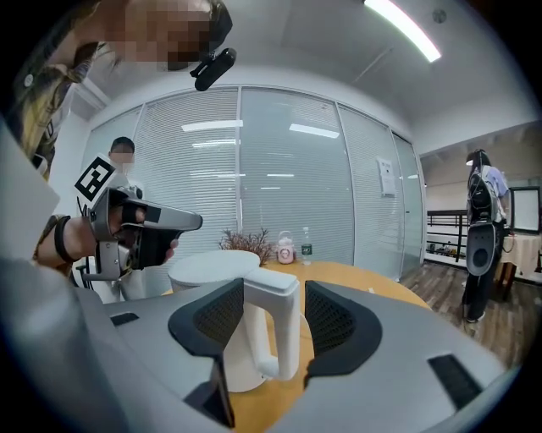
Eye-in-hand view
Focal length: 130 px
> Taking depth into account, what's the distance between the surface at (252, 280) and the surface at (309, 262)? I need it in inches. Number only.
27.0
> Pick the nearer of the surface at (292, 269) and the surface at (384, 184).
surface at (292, 269)
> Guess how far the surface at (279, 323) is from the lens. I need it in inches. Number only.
3.9
